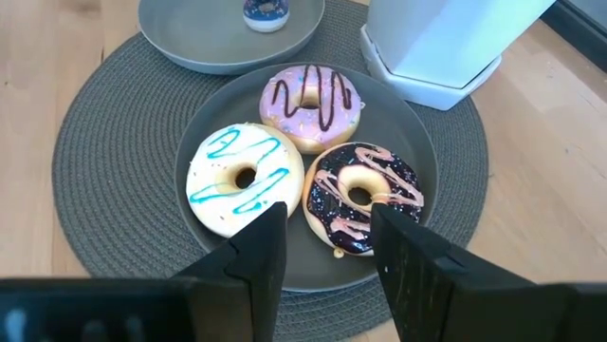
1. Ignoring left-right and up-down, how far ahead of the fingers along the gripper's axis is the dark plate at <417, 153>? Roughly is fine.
0.15 m forward.
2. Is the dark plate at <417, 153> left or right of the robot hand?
Right, no doubt.
